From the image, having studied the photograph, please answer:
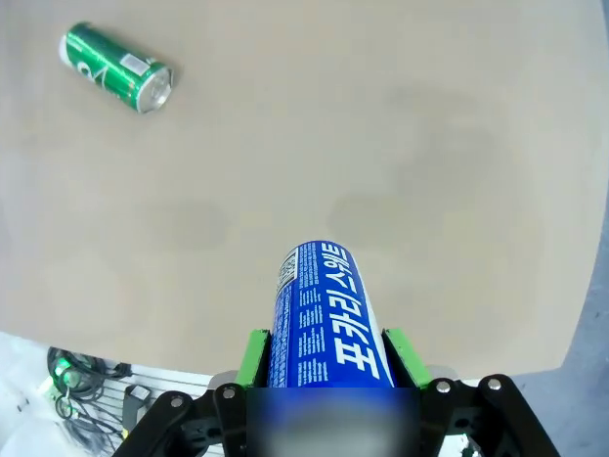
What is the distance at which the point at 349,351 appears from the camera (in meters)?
0.109

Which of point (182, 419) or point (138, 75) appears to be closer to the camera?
point (182, 419)

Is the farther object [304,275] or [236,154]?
[236,154]

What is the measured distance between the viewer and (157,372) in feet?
1.940

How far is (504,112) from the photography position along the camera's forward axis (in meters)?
0.290

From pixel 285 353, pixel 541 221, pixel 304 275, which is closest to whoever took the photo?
pixel 285 353

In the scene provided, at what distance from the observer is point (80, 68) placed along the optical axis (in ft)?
0.913

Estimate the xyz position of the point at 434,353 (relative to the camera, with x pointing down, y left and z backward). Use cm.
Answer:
(14.4, -15.0, -37.1)

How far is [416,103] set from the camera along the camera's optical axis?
0.300 m

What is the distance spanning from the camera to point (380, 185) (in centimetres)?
32.6

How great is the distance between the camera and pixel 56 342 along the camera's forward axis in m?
0.450

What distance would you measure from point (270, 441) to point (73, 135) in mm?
414

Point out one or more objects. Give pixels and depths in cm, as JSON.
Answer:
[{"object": "blue can", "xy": [326, 316], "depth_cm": 12.5}]

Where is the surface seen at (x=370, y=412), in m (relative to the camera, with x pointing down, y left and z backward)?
(0.048, -0.018, -0.083)

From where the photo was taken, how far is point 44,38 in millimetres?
315

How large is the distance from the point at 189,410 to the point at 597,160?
1.395 ft

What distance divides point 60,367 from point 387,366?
0.756m

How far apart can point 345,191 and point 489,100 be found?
16.8cm
